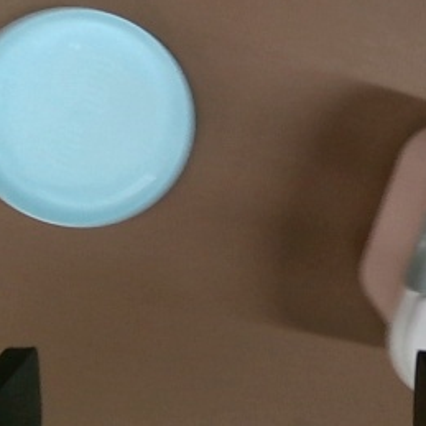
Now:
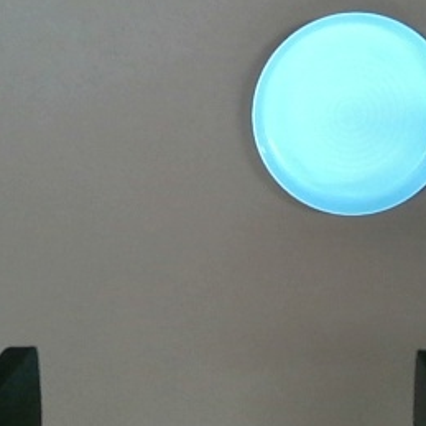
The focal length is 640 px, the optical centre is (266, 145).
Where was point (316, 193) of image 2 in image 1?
[19, 189]
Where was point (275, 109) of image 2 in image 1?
out of view
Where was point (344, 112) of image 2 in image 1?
[75, 114]
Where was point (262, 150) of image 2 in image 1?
out of view
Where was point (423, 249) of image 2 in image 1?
[116, 274]
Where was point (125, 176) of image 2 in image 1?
out of view
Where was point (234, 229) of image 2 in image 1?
out of view
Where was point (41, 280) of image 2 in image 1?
out of view
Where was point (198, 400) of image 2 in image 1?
out of view
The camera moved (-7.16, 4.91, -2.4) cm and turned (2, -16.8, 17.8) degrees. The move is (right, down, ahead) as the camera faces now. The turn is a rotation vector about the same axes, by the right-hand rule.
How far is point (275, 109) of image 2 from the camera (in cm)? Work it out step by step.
Same point in image 1: out of view, so can't triangulate
Estimated depth ≈ 59.6 cm
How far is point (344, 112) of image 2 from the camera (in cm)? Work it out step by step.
Same point in image 1: (75, 114)
Lens distortion: small
Without the rotation = (75, 114) rotated by (-2, 16.8, -17.8) degrees = (268, 166)
Parallax in x = 268 - 344 = -76 px
Pixels from centre = 268 - 266 = 2 px
Depth = (focal length * move right - pixels from centre * move ahead) / parallax = (640 * (-7.16) - 2 * (-2.4)) / (-76) = (-4582.4 - (-4.8)) / (-76) = -4577.6 / (-76) = 60.2 cm
